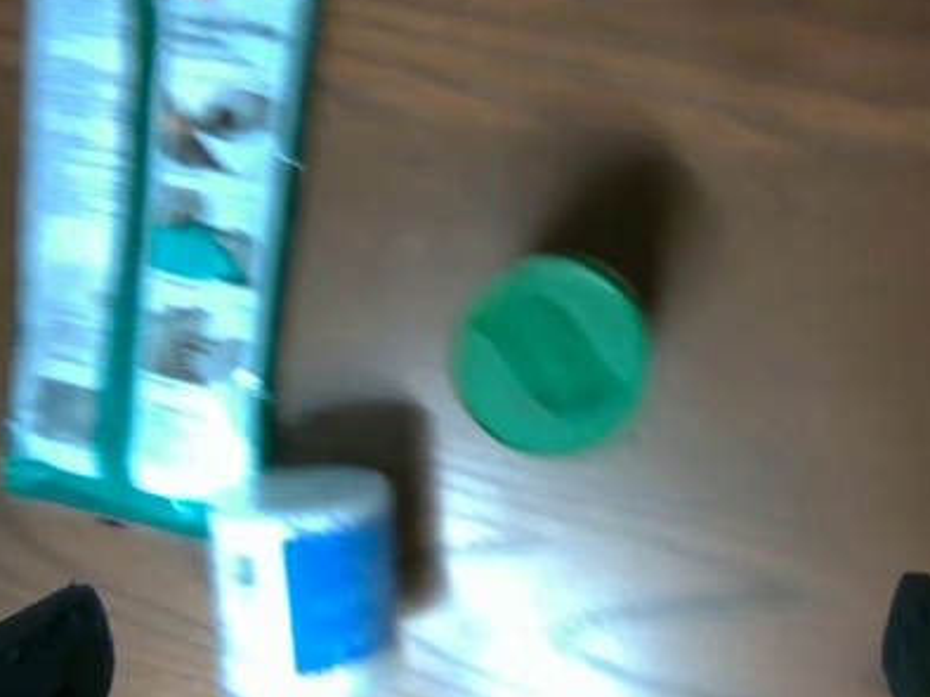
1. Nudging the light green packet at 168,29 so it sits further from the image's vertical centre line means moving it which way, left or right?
left
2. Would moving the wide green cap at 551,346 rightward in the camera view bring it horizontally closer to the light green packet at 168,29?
no
